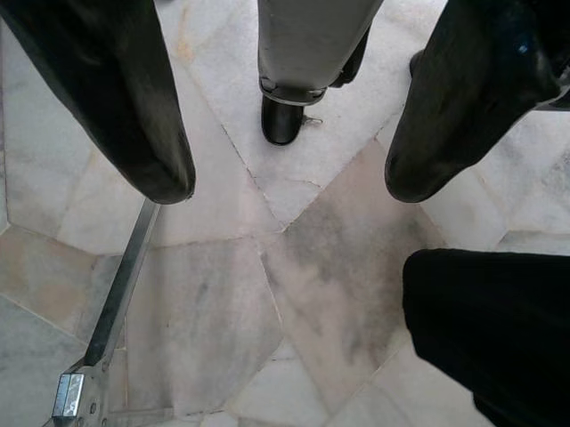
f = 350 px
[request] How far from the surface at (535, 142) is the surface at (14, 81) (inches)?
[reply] ~36.6 in.
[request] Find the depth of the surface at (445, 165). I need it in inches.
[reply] ~3.1 in.
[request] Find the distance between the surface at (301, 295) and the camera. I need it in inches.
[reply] ~24.9 in.
